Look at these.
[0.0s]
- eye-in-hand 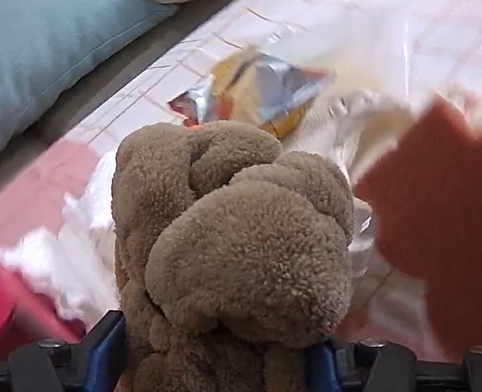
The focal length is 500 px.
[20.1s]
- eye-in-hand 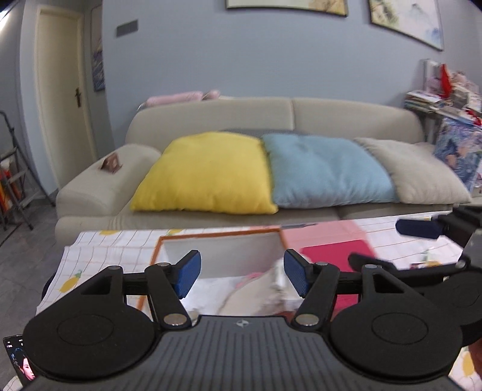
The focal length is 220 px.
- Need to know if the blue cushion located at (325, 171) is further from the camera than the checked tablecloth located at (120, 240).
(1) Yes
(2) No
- 1
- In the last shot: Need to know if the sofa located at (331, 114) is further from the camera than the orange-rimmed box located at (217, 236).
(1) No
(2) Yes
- 2
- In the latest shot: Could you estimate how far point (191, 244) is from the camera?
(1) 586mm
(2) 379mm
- 2
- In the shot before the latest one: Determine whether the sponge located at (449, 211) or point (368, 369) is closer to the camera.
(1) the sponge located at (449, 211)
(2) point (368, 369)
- 2
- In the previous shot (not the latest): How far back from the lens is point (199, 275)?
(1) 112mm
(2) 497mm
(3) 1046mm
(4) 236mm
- 1
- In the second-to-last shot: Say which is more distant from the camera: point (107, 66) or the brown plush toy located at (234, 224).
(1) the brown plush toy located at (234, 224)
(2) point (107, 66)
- 2
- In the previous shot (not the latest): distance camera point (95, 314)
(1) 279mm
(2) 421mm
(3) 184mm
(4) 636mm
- 1
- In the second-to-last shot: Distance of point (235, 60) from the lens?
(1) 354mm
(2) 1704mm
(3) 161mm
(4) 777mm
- 1
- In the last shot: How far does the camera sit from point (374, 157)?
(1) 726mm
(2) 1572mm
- 1
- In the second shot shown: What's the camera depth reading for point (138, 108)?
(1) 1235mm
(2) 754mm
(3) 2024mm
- 1
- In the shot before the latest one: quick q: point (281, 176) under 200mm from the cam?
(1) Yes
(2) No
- 1
